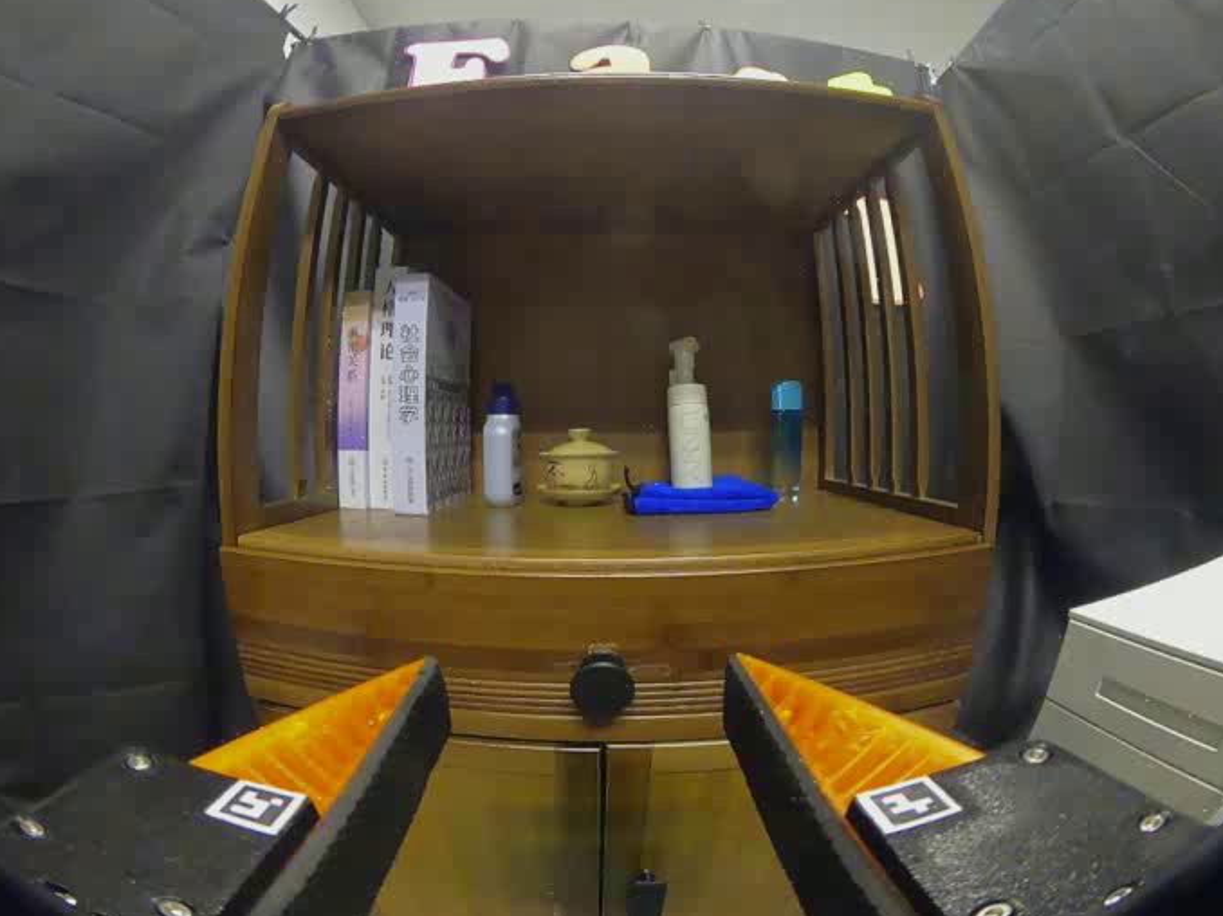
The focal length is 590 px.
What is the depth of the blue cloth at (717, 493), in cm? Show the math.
True span ≈ 13.3 cm
Opposite edges: (629, 498), (772, 491)
Apparent span = √((772 - 629)² + (498 - 491)²) = 143 px
Depth = focal length · true span / apparent span = 590 · 13.3 / 143 = 54.9 cm
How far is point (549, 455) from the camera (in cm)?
58.5
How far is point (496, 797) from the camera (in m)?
0.325
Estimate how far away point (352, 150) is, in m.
0.456
